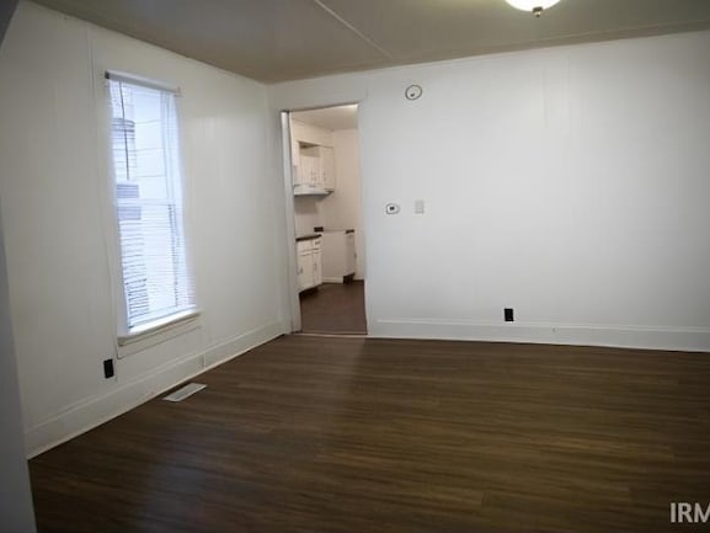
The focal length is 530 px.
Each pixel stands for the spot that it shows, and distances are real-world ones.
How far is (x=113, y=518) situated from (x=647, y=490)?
7.35 ft

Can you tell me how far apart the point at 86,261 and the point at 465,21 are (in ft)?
9.41

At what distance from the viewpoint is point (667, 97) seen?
4.02 m

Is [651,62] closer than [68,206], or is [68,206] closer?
[68,206]

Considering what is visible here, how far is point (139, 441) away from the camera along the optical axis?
2927 mm

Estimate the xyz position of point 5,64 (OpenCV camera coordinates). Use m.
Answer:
(-1.79, -1.04, 2.69)

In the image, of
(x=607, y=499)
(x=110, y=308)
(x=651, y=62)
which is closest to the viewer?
(x=607, y=499)

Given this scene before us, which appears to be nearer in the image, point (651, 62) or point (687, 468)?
point (687, 468)

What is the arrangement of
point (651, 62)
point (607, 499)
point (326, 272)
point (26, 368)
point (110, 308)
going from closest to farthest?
1. point (607, 499)
2. point (26, 368)
3. point (110, 308)
4. point (651, 62)
5. point (326, 272)

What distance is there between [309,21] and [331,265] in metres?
5.43

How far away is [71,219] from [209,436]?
1490 mm

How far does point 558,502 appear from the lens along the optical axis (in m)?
2.17

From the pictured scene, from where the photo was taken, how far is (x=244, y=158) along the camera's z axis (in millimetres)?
4735

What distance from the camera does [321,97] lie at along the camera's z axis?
4.91 meters

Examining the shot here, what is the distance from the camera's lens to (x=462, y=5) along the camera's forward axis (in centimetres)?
321

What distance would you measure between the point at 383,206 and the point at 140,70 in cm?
230

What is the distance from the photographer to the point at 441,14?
3332 mm

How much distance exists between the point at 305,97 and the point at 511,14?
214 centimetres

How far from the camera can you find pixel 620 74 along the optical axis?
4109mm

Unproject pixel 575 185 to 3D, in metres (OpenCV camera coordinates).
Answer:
(1.80, -0.66, 4.31)

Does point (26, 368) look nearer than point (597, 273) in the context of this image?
Yes

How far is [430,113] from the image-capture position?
4.64 m

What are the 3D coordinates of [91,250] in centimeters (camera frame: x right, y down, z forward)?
(-160, -10, 319)
